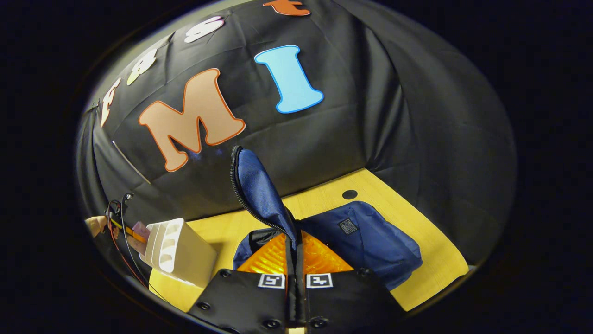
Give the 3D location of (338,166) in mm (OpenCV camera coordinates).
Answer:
(155, -18, 526)

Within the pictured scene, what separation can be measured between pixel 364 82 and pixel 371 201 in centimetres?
44.7

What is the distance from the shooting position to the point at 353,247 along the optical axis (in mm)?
286

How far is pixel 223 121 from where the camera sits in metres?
0.37

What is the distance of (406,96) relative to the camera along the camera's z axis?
39.2cm

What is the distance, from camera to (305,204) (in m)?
0.49

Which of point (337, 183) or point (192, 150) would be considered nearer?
point (192, 150)

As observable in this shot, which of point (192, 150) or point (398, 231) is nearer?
point (398, 231)

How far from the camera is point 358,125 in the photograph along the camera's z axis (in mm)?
459

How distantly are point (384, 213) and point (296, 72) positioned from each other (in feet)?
1.71

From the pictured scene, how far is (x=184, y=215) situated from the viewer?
1.739ft

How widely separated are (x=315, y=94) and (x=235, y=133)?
0.892ft

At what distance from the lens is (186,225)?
0.33 m

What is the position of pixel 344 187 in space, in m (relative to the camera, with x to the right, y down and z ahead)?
(0.170, 0.064, 0.504)

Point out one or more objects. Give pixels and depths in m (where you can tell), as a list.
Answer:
- blue schoolbag (366,240): 0.285 m
- bookshelf (179,250)

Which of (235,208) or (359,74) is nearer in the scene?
(359,74)

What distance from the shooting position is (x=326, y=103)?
0.40 m

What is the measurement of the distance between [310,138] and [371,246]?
381 millimetres
